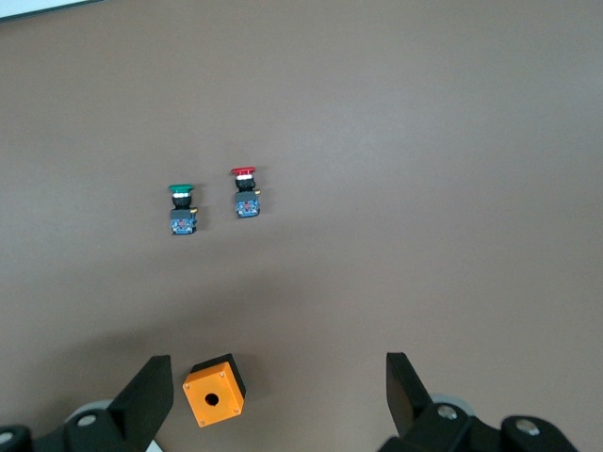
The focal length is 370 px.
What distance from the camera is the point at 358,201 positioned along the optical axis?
598 mm

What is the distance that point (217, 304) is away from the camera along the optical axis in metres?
0.62

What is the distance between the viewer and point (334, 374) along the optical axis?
25.08 inches

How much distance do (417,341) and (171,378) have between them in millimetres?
557

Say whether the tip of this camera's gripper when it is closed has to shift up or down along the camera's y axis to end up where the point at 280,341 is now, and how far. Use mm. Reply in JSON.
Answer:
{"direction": "down", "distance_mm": 137}

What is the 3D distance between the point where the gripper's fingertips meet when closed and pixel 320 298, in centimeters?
46.1

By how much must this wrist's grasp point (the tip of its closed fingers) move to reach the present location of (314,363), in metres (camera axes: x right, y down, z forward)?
(0.029, 0.177, 0.470)

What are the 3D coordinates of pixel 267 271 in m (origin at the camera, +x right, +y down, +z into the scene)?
(-0.061, 0.074, 0.612)

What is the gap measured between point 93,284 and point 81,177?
0.18m

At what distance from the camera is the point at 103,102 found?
0.57 m

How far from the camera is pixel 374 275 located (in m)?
0.61

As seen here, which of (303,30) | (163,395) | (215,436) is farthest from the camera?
(215,436)

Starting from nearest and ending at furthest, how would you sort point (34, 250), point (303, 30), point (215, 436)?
1. point (303, 30)
2. point (34, 250)
3. point (215, 436)

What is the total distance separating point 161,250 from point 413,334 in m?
0.45

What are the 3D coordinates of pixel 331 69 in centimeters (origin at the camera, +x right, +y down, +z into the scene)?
(4.3, -24.8, 57.0)

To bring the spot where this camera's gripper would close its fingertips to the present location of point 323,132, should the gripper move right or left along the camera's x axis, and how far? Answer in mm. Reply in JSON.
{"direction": "right", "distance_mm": 43}

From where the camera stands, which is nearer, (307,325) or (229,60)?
(229,60)

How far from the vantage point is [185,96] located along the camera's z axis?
1.880 feet

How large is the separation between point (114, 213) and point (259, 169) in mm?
250

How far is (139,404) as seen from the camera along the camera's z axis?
0.392ft

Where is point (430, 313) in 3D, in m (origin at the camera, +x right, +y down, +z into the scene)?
(0.217, 0.147, 0.624)

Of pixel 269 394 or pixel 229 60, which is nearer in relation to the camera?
pixel 229 60

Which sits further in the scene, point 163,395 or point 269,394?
point 269,394

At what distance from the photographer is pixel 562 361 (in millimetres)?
638

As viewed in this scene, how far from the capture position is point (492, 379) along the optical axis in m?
0.64

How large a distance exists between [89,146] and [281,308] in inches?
16.11

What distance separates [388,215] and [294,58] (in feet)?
0.95
